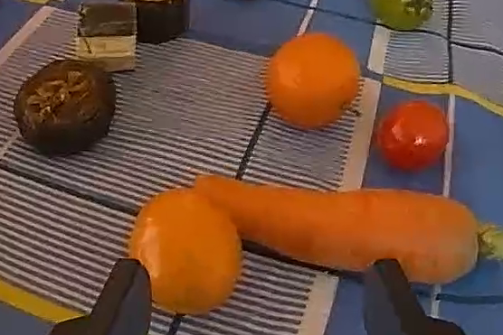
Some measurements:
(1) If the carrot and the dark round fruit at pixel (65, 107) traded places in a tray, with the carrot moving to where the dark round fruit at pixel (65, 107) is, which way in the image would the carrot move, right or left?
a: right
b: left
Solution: b
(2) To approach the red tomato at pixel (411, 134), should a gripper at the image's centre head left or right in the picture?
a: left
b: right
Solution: b
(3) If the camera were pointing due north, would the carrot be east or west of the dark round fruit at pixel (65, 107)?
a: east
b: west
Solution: a
